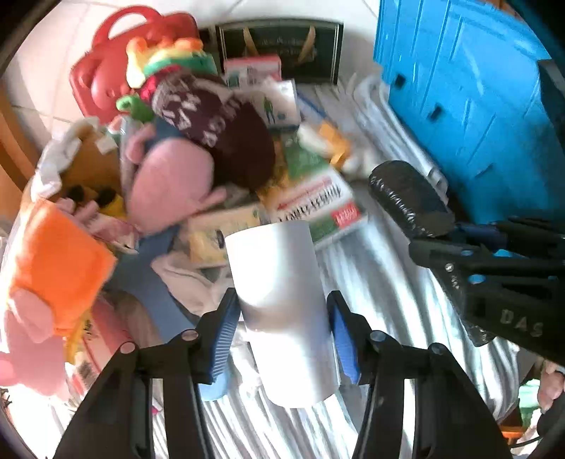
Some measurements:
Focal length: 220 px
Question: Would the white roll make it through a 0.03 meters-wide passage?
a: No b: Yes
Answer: a

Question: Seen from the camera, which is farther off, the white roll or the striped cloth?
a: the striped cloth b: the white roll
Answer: a

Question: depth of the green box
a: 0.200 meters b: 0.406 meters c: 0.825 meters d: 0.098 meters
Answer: a

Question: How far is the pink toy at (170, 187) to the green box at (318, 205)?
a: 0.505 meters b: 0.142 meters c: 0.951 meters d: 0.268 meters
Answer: b

